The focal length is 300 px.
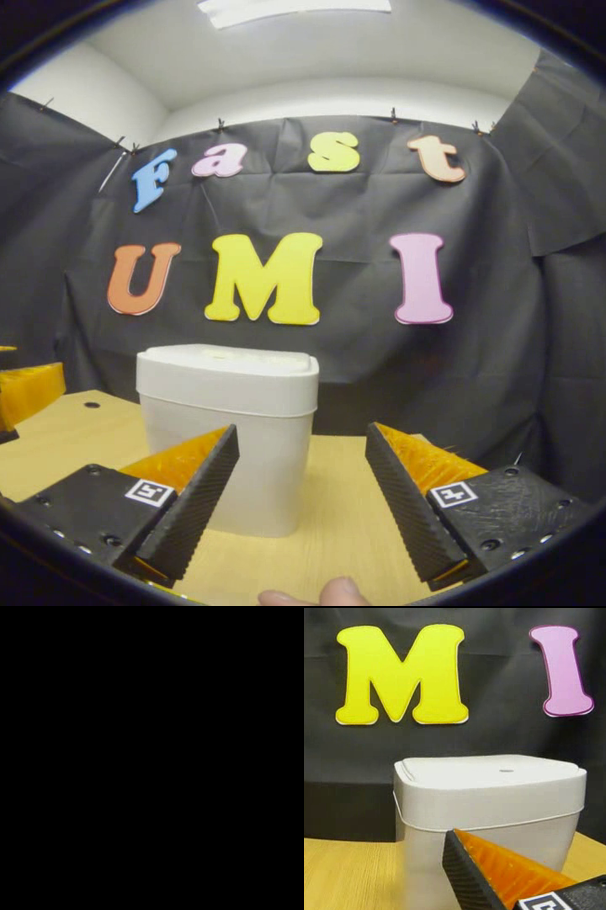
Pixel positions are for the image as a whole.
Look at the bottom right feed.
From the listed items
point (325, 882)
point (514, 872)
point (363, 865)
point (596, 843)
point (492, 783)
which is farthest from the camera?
point (596, 843)

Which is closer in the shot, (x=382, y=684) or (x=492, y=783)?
(x=492, y=783)

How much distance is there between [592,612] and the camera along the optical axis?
746 mm

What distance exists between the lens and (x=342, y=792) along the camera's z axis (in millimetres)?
659

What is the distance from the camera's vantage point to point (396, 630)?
0.70 m

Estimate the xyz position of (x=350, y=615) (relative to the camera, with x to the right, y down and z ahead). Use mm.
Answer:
(-267, -434, 670)

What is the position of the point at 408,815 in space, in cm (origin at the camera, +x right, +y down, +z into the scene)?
(-3.7, 5.6, 24.9)

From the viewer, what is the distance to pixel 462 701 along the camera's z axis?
2.428 ft

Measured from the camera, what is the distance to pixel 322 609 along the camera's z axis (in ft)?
2.13

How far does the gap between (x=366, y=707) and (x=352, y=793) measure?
244 mm

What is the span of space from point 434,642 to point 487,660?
14.9 cm

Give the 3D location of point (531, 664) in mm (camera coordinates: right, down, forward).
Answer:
(215, -272, 740)

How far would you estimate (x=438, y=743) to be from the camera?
724 mm

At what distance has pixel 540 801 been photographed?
0.843 ft

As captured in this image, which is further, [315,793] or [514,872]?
[315,793]

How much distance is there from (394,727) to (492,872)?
618mm

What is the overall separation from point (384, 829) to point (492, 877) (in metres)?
0.62

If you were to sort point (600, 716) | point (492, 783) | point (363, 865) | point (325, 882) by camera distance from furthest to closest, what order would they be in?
point (600, 716)
point (363, 865)
point (325, 882)
point (492, 783)

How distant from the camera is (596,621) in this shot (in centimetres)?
75.1

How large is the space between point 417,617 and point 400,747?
0.40 m

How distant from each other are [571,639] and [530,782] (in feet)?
2.26

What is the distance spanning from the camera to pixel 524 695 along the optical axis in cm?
74.3

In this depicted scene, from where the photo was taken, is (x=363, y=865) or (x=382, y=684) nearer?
(x=363, y=865)
